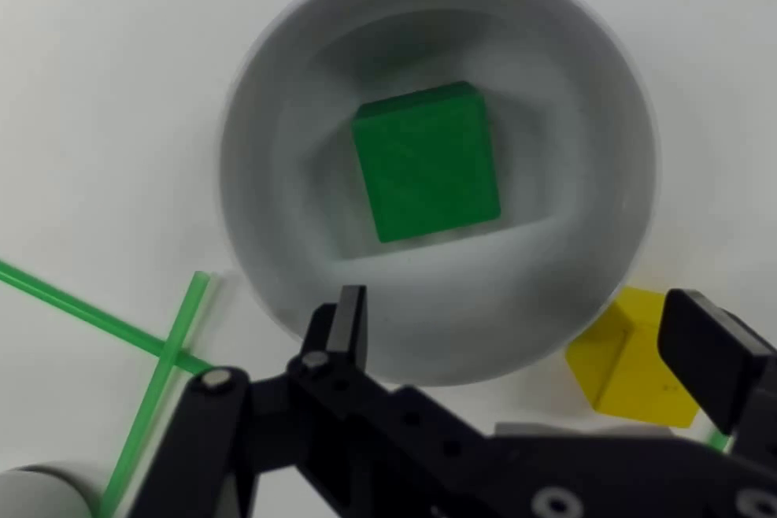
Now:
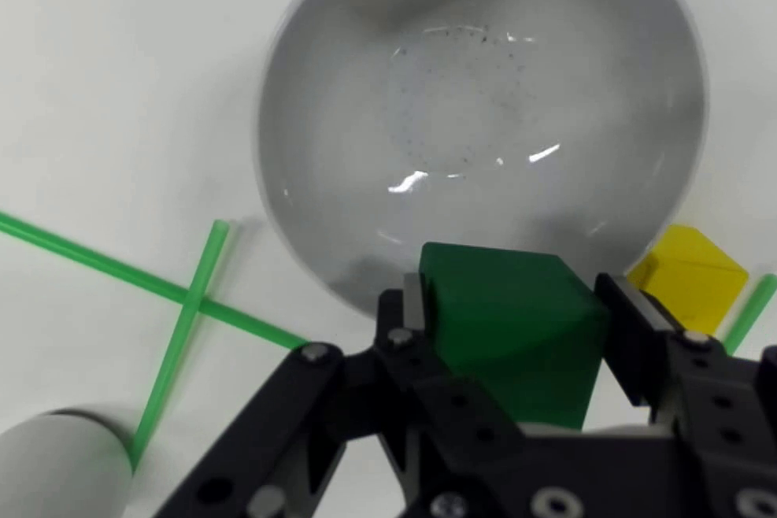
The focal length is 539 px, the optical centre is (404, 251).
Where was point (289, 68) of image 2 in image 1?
[260, 122]
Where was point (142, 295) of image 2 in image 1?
[120, 346]
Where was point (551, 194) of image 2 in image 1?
[524, 255]
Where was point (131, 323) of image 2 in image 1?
[106, 375]
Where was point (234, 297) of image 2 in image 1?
[212, 353]
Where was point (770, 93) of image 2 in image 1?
[738, 163]
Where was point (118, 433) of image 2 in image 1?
[84, 492]
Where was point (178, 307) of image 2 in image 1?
[154, 360]
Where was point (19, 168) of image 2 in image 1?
[13, 216]
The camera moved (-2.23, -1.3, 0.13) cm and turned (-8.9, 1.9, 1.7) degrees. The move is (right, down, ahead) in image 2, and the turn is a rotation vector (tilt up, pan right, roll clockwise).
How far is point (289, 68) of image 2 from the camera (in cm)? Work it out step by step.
Same point in image 1: (260, 122)
Lens distortion: small
With the camera's turn undone = (260, 122) rotated by (8.9, -1.9, -1.7) degrees = (227, 32)
Disparity in x = 227 - 289 = -62 px
Pixels from centre = 227 - 404 = -177 px
Depth = (focal length × move right - pixels from centre × move ahead) / disparity = (539 × (-2.23) - (-177) × 0.13) / (-62) = (-1201.97 - (-23.01)) / (-62) = -1178.96 / (-62) = 19.0 cm
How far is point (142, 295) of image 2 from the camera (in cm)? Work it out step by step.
Same point in image 1: (120, 346)
Lens distortion: small
With the camera's turn undone = (120, 346) rotated by (8.9, -1.9, -1.7) degrees = (103, 271)
Disparity in x = 103 - 142 = -39 px
Pixels from centre = 103 - 404 = -301 px
Depth = (focal length × move right - pixels from centre × move ahead) / disparity = (539 × (-2.23) - (-301) × 0.13) / (-39) = (-1201.97 - (-39.13)) / (-39) = -1162.84 / (-39) = 29.8 cm
